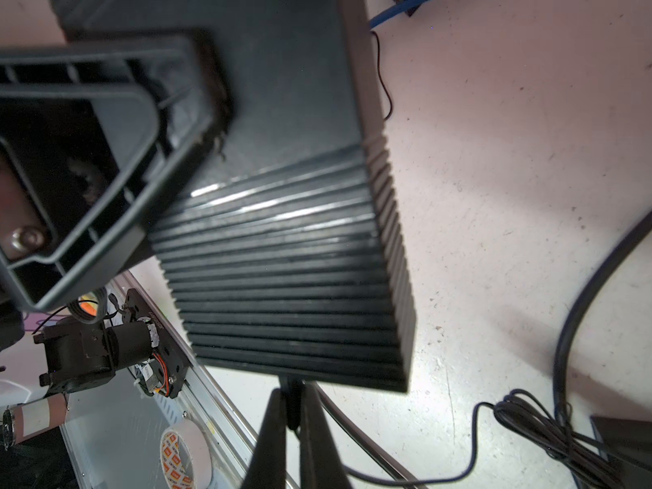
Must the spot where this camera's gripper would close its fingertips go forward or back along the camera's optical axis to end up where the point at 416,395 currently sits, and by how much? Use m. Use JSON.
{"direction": "forward", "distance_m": 0.139}

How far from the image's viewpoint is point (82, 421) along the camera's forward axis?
1.948ft

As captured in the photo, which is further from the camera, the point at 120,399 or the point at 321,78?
the point at 120,399

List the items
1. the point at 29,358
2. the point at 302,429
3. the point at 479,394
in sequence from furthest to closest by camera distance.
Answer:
the point at 29,358 > the point at 479,394 > the point at 302,429

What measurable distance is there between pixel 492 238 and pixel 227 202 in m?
0.20

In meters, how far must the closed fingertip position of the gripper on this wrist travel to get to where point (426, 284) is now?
0.16

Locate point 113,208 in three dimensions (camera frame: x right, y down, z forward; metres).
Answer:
(-0.052, -0.008, 0.061)

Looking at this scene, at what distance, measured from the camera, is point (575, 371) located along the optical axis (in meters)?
0.19

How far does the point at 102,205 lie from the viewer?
0.192 feet

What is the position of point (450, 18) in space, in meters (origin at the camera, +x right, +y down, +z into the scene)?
(0.091, -0.158, 0.219)

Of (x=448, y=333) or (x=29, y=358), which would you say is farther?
(x=29, y=358)

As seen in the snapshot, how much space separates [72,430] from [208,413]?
0.61m

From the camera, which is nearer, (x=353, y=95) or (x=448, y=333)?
(x=353, y=95)

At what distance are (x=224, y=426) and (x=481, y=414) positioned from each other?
29.8cm

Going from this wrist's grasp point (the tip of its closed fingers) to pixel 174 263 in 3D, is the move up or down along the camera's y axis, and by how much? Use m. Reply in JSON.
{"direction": "up", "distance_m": 0.045}

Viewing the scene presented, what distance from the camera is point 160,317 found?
1.377 feet

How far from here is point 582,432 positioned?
188mm

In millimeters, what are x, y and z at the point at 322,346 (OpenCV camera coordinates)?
(-1, 22, 62)

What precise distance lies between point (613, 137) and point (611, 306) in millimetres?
91

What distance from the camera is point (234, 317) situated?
2.69 inches

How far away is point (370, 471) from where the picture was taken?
252 millimetres

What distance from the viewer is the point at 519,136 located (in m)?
0.20

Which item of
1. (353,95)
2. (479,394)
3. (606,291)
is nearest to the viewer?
(353,95)

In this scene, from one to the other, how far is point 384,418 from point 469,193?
18.5 cm

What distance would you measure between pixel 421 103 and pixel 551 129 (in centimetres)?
8.3

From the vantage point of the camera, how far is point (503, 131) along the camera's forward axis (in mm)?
205

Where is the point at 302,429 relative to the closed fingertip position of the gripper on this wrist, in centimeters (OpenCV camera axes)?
(0.7, -0.3, -1.9)
